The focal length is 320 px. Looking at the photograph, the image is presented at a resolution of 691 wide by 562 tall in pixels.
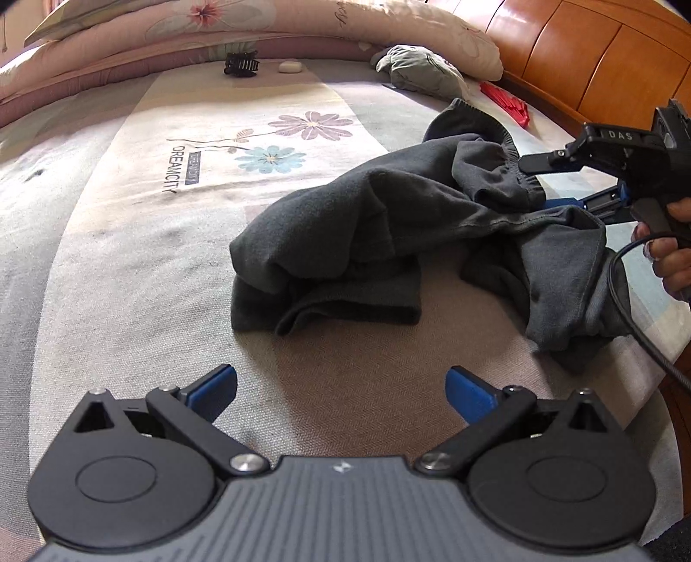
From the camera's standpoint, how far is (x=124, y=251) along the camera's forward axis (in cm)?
20.5

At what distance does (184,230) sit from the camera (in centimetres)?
22.7

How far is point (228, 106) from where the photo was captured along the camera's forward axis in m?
0.404

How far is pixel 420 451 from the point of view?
0.504 feet

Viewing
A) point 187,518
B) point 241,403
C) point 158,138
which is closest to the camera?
point 187,518

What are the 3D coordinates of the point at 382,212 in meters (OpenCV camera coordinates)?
(0.022, -0.043, 0.172)

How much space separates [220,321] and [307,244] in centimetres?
7.5

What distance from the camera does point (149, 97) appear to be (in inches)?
16.85

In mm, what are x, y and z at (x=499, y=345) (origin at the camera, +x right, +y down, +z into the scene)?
(109, 37, 202)

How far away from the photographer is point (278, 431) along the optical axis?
0.497ft

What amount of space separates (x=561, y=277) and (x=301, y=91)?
488 millimetres

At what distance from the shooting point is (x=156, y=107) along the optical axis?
1.288 ft

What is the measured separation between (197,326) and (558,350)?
0.242 metres

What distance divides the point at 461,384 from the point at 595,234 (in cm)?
16.0

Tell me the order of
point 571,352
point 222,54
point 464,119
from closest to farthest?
point 571,352 → point 464,119 → point 222,54

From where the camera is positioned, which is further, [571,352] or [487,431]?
[571,352]

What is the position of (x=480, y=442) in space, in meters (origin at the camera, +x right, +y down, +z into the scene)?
(0.032, 0.035, 0.064)

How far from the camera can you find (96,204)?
0.235 m

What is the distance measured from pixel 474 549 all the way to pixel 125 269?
0.807 ft

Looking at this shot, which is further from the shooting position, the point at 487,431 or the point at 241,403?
the point at 241,403

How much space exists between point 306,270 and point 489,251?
158mm

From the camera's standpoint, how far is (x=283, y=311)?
18.5cm
